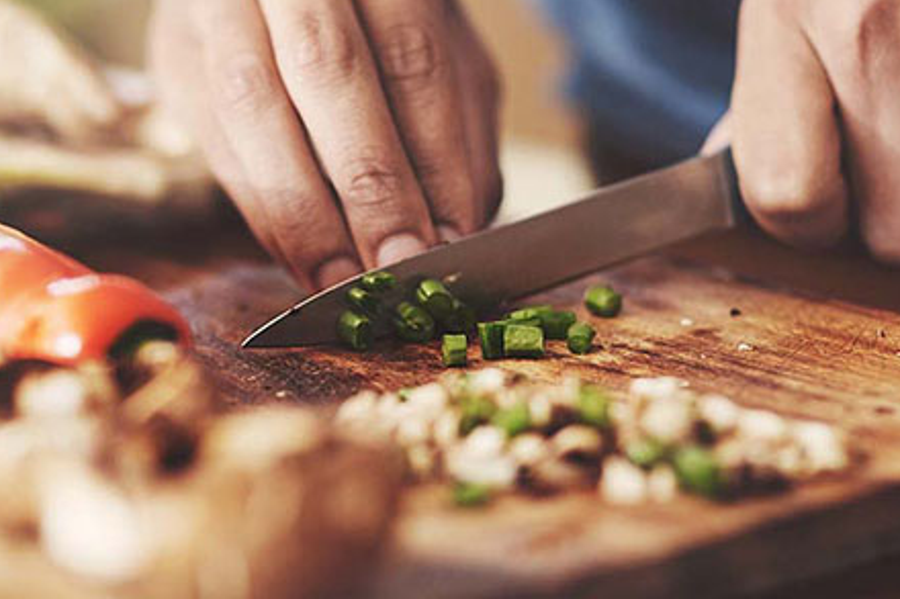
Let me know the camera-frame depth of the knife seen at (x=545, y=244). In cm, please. roughly 79.4 centimetres
